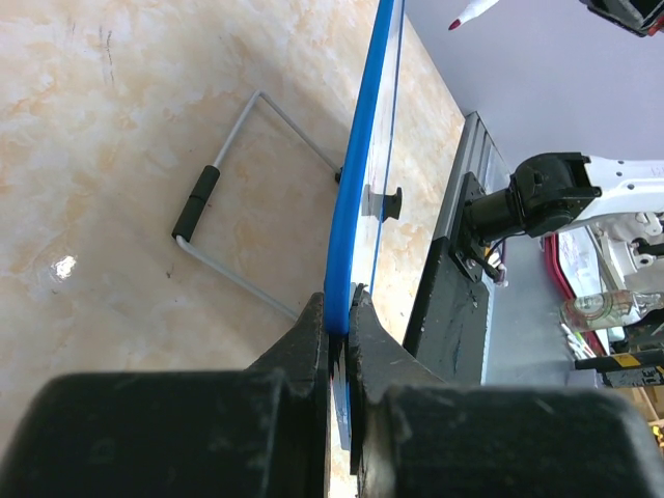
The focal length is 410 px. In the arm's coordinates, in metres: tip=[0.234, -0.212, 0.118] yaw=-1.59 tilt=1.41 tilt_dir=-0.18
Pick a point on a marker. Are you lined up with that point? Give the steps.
Marker: at (467, 15)
Where the gripper would land if it went straight down: (194, 350)
Offset right in the picture ≈ 0.045 m
Offset up in the picture ≈ 0.164 m
Picture right, in the arm's axes = (cos(yaw), sin(yaw)) = (cos(-1.59), sin(-1.59)) = (-0.019, -1.000)
Picture up, in the arm's axes = (-sin(yaw), cos(yaw)) = (1.000, -0.019)
Move = offset right * picture right + offset up * picture up = 0.045 * (-0.019, -1.000) + 0.164 * (1.000, -0.019) = (0.163, -0.048) m
New position = tip + move = (0.234, -0.212) + (0.163, -0.048) = (0.397, -0.260) m
Distance to move = sqrt(0.163^2 + (-0.048)^2) = 0.170 m
Lined up (within 0.02 m)? 0.170 >= 0.02, so no
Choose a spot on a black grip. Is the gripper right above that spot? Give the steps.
Black grip: at (203, 187)
Where the gripper would land if it went straight down: (194, 350)
Offset right in the picture ≈ -0.015 m (measured in the arm's xy plane; from this camera angle, the point appears right of the landing spot)
Offset up in the picture ≈ 0.097 m
Picture right, in the arm's axes = (cos(yaw), sin(yaw)) = (cos(-1.59), sin(-1.59)) = (-0.019, -1.000)
Picture up, in the arm's axes = (-sin(yaw), cos(yaw)) = (1.000, -0.019)
Move = offset right * picture right + offset up * picture up = -0.015 * (-0.019, -1.000) + 0.097 * (1.000, -0.019) = (0.097, 0.013) m
New position = tip + move = (0.234, -0.212) + (0.097, 0.013) = (0.331, -0.199) m
Distance to move = sqrt(0.097^2 + 0.013^2) = 0.098 m
Lined up (within 0.02 m)? 0.098 >= 0.02, so no
